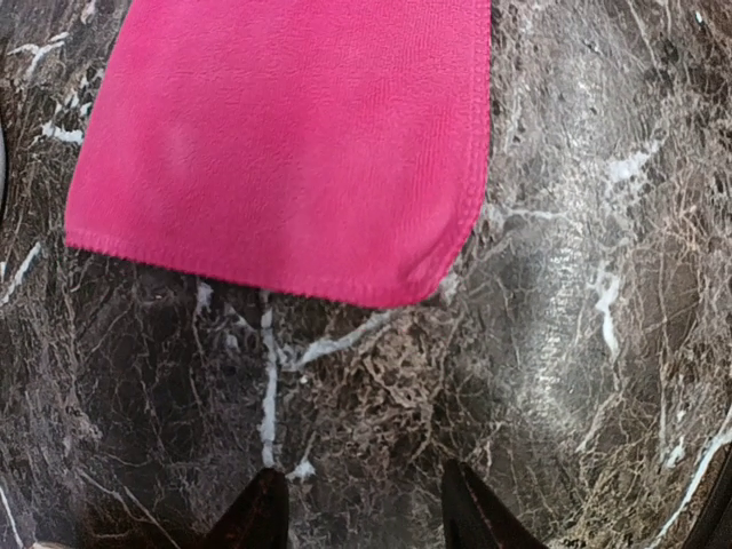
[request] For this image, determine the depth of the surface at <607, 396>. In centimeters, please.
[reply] 10.9 cm
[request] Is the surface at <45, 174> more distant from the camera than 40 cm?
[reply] no
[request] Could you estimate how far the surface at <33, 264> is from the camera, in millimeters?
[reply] 146 mm
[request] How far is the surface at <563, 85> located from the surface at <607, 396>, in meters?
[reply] 0.105 m
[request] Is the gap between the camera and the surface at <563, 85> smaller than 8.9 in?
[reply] yes
